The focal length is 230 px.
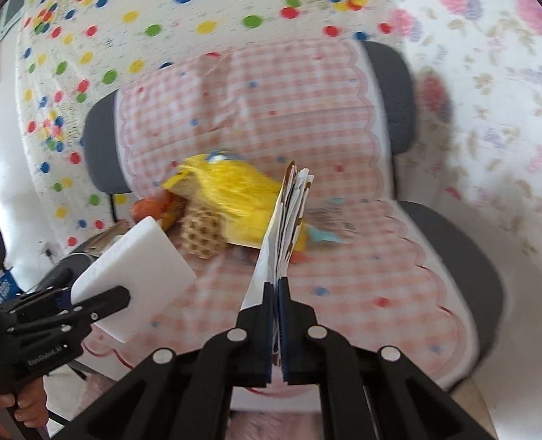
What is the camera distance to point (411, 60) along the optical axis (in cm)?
51.3

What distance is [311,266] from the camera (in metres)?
0.298

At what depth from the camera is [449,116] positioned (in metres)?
0.452

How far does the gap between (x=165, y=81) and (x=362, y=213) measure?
490 millimetres

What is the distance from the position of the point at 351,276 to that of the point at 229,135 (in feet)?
1.098

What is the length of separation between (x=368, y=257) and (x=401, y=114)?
30.8 cm

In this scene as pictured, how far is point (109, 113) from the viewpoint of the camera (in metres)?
0.443

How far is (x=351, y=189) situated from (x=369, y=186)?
4.0cm

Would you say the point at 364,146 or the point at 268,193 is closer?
the point at 268,193

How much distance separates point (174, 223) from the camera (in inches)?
18.06

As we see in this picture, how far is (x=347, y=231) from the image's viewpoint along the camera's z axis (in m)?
0.364

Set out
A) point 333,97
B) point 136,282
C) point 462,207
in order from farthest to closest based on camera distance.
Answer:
point 462,207 → point 333,97 → point 136,282

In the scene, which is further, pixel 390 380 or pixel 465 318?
pixel 465 318

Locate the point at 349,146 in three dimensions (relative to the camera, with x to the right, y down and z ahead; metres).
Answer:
(0.154, -0.147, 0.428)

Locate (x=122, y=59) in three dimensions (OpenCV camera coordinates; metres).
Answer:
(-0.419, -0.464, 0.446)

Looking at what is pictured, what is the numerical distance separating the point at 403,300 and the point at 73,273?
569 millimetres

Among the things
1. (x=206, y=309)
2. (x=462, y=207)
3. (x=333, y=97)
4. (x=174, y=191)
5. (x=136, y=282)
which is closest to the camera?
(x=136, y=282)

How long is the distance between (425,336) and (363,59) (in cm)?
48.9

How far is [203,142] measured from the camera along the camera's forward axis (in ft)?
1.413

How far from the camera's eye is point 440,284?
0.223 m

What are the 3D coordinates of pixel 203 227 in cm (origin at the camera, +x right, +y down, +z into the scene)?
(-9.1, 0.9, 30.7)

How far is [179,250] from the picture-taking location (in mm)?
354

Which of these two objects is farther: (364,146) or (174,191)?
(364,146)
